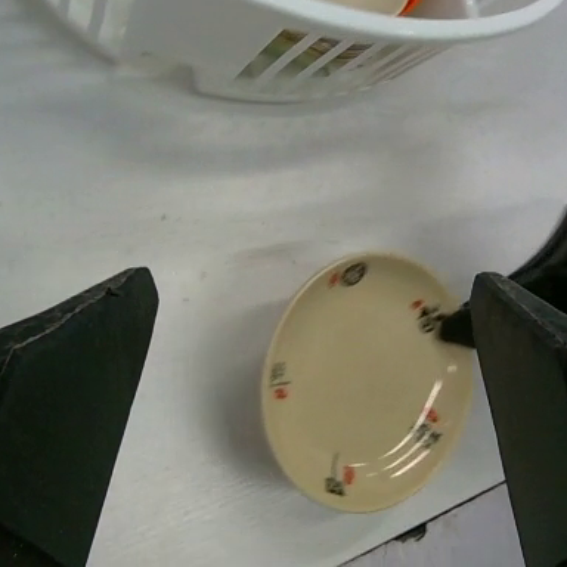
The side offset from the fingertips to the round cream plate near column 366, row 396 works out to 0.028 m right.
The fingertips would come level with the round cream plate near column 366, row 396 after a forward move of 0.066 m.
